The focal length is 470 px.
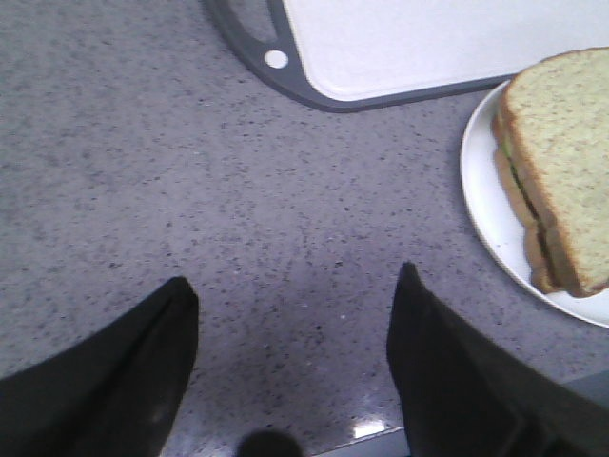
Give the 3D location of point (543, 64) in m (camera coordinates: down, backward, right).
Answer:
(-0.090, -0.295, 0.150)

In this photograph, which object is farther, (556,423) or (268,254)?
(268,254)

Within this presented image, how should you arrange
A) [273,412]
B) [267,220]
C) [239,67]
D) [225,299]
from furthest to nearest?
1. [239,67]
2. [267,220]
3. [225,299]
4. [273,412]

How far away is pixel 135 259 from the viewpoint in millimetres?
284

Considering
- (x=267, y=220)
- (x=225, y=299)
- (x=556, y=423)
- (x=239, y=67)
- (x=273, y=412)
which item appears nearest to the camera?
(x=556, y=423)

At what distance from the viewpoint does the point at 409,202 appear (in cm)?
31.1

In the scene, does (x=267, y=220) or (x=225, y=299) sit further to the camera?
(x=267, y=220)

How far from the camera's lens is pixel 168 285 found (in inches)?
4.27

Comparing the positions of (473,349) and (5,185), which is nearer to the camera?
(473,349)

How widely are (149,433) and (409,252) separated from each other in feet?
0.749

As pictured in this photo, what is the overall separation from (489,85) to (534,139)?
0.079m

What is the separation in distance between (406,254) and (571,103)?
0.134 meters

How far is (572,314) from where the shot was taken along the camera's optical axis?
10.57 inches

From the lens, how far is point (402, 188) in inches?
12.38

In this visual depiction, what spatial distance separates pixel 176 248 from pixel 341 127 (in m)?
0.139

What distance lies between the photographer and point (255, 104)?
1.085 ft

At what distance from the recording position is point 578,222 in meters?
0.259

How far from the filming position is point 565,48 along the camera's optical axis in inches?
14.22

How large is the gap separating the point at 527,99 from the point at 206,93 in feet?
0.693

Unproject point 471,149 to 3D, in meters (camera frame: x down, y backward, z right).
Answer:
(-0.039, -0.317, 0.113)

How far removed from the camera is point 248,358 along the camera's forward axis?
0.267m

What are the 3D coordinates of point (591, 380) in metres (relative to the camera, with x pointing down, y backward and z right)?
(0.101, -0.275, 0.168)

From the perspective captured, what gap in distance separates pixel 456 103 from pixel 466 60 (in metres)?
0.035
